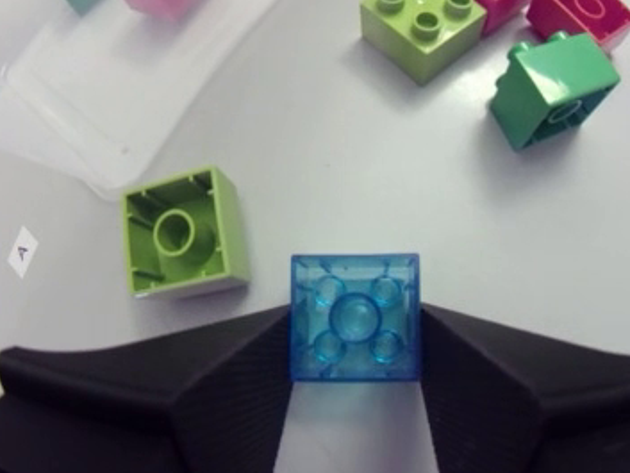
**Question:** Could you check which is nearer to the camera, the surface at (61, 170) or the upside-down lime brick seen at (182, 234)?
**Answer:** upside-down lime brick seen at (182, 234)

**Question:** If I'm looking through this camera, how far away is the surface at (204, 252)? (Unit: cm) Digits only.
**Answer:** 11.2

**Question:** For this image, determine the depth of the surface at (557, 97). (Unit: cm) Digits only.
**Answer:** 9.0

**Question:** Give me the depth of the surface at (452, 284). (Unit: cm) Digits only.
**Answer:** 11.5

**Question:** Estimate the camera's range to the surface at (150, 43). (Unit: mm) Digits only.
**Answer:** 151

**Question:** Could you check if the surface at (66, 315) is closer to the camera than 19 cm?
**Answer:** Yep.

